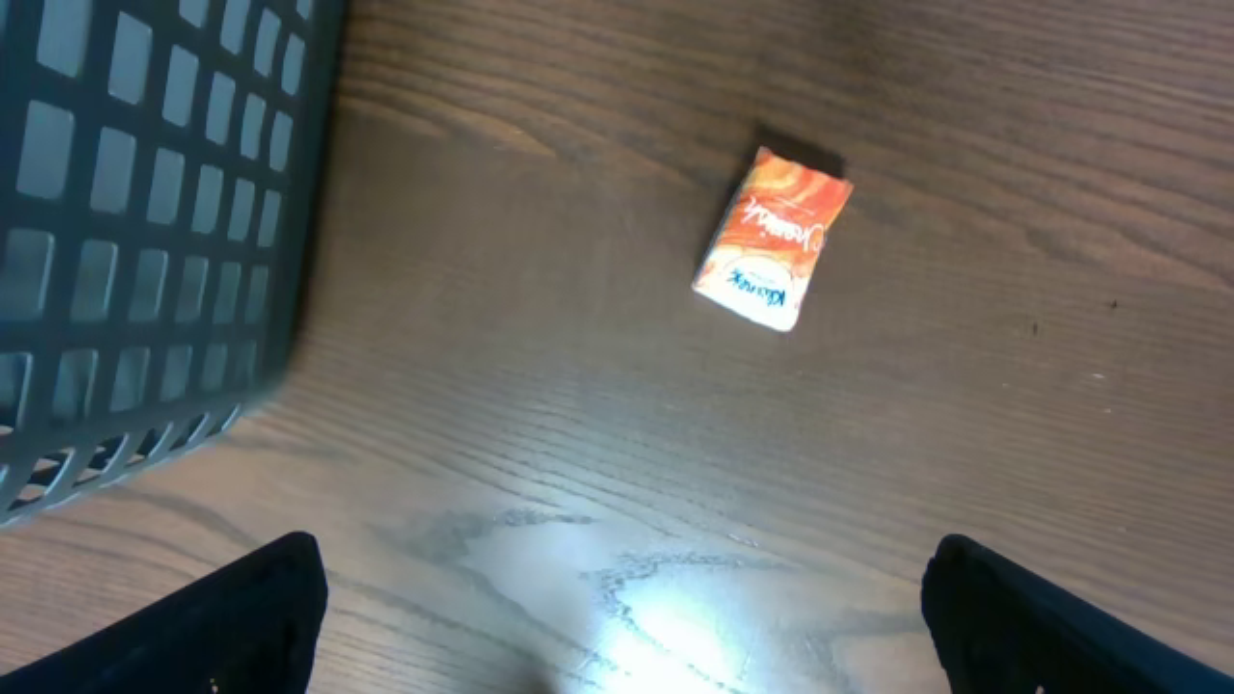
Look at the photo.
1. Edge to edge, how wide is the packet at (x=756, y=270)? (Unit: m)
0.046
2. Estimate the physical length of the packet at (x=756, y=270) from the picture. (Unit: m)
0.073
